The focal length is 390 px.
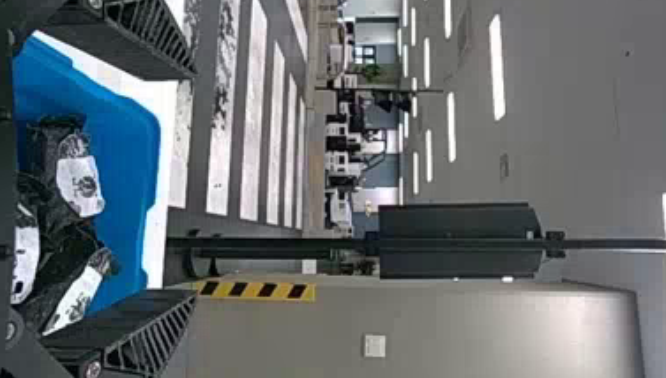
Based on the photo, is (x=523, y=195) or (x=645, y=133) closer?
(x=645, y=133)

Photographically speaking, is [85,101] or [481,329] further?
[481,329]

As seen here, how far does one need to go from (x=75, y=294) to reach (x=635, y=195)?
9.268 ft

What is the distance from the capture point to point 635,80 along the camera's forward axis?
2.284 meters

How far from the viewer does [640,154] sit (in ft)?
7.344

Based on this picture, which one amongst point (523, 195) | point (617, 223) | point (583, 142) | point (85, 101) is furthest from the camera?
point (523, 195)

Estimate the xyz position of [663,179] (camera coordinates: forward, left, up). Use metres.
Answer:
(2.065, -1.808, 0.054)

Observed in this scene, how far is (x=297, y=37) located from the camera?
6.144 m

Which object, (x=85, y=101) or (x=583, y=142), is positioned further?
(x=583, y=142)

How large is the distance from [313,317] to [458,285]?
955 mm

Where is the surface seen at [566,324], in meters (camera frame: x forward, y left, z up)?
(2.251, -1.377, -0.799)

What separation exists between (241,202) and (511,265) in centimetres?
240.8

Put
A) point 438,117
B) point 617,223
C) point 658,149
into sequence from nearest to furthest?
point 658,149 → point 617,223 → point 438,117

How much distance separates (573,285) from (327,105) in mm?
5697

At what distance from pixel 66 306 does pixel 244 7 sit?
3619mm

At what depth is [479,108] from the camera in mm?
5432

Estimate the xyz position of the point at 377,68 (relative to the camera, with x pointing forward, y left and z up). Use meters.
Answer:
(8.332, -0.965, 2.652)

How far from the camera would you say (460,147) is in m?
6.481

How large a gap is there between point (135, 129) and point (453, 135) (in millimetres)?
6912

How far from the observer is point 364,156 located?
884.5cm

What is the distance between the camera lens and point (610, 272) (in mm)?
2468

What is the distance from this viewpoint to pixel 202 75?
8.528 feet

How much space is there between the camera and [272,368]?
235.5 centimetres
